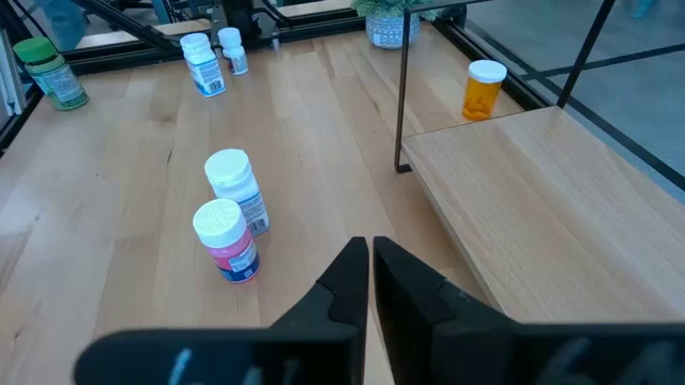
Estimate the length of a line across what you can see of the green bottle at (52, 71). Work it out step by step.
Actual size ≈ 4.7 cm
Opposite edges: (37, 83), (64, 63)
Apparent size = √((64 − 37)² + (83 − 63)²) = 34 px
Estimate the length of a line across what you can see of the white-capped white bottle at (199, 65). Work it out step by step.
Actual size ≈ 4.1 cm
Opposite edges: (190, 69), (216, 59)
Apparent size = √((216 − 190)² + (69 − 59)²) = 28 px
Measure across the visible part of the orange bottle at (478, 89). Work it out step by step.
Actual size ≈ 3.7 cm
Opposite edges: (466, 88), (497, 92)
Apparent size = √((497 − 466)² + (92 − 88)²) = 31 px
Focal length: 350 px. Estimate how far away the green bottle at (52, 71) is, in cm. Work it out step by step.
Depth = focal length × actual size ÷ apparent size = 350 × 4.7 ÷ 34 = 48.4 cm
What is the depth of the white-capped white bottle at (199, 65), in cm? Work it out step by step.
Depth = focal length × actual size ÷ apparent size = 350 × 4.1 ÷ 28 = 51.2 cm
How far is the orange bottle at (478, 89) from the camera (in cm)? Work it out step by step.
Depth = focal length × actual size ÷ apparent size = 350 × 3.7 ÷ 31 = 41.8 cm
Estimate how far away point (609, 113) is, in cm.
182.0
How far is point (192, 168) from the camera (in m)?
0.429
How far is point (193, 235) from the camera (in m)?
0.355
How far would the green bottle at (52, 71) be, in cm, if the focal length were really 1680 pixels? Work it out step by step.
Depth = focal length × actual size ÷ apparent size = 1680 × 4.7 ÷ 34 = 232.2 cm
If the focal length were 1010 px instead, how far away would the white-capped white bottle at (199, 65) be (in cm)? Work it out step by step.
Depth = focal length × actual size ÷ apparent size = 1010 × 4.1 ÷ 28 = 147.9 cm
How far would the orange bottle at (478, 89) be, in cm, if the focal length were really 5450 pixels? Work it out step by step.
Depth = focal length × actual size ÷ apparent size = 5450 × 3.7 ÷ 31 = 650.5 cm
